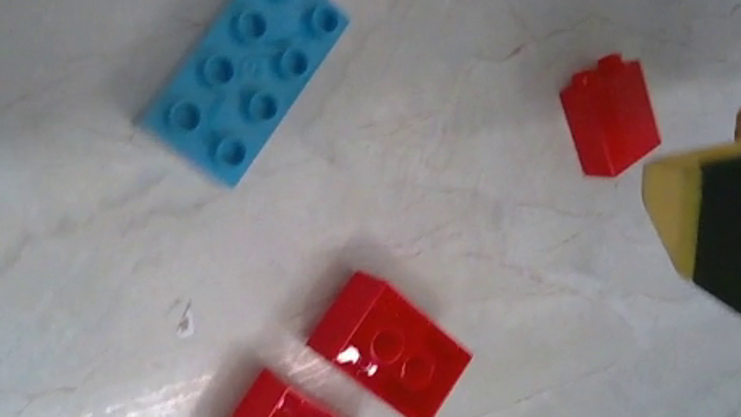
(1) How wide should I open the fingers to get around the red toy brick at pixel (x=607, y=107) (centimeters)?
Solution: 3.4
